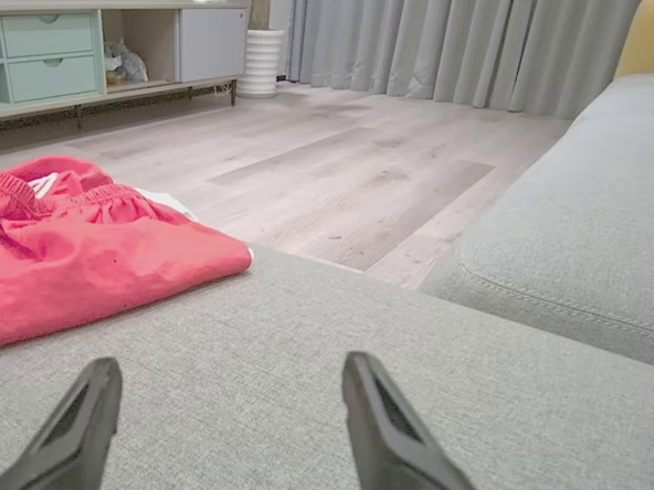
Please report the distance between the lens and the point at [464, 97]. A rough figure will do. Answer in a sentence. The camera is 3.7 m from the point at [464, 97].
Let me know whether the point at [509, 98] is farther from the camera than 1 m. Yes
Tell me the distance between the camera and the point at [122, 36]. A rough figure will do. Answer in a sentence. The depth is 2.8 m.
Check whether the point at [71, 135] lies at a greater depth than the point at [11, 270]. Yes
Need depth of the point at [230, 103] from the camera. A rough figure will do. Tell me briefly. Looks like 3.3 m.
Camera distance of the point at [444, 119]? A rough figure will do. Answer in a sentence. Its depth is about 3.2 m.
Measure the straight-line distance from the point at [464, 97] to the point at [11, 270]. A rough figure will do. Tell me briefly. roughly 3.7 m
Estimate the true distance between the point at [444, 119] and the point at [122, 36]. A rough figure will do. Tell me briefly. approx 1.7 m
